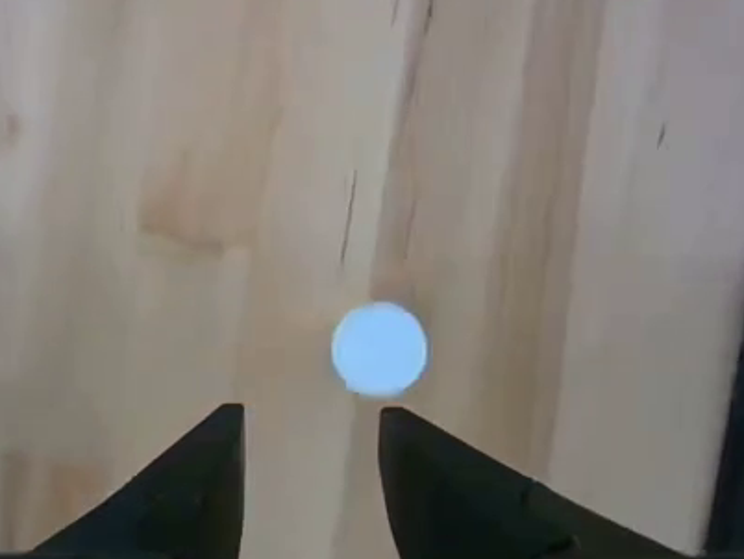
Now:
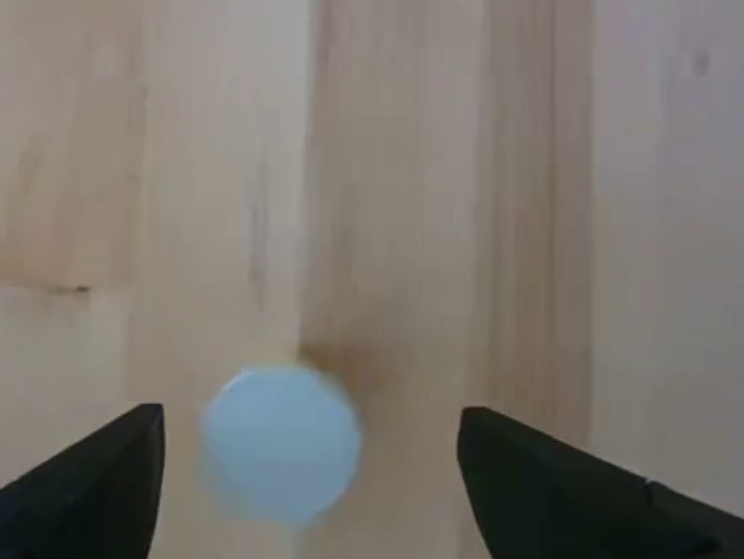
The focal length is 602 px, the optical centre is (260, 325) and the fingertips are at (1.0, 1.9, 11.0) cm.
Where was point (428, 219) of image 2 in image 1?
[466, 220]
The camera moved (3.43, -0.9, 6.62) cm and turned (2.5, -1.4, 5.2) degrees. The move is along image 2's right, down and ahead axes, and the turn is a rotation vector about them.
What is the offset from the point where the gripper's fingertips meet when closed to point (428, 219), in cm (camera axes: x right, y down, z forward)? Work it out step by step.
In image 1: (466, 220)
Lens distortion: small
Without the rotation = (466, 220) rotated by (-2.5, 1.4, -5.2) degrees = (472, 227)
Shift in x = 472 - 428 = 44 px
Pixels from centre = 472 - 260 = 212 px
Depth = (focal length * move right - pixels from centre * move ahead) / shift = (602 * 3.43 - 212 * 6.62) / 44 = (2064.86 - 1403.44) / 44 = 661.42 / 44 = 15.0 cm
Right of the camera = (x - centre x) * depth / focal length = (428 - 260) * 15.0 / 602 = 4.2 cm
Down from the camera = (y - centre y) * depth / focal length = (219 - 325) * 15.0 / 602 = -2.6 cm
From the fingertips = (right, down, depth) - fingertips = (4.2, -2.6, 15.0) - (1.0, 1.9, 11.0) = (3.2, -4.5, 4.0) cm
Between the fingers? no
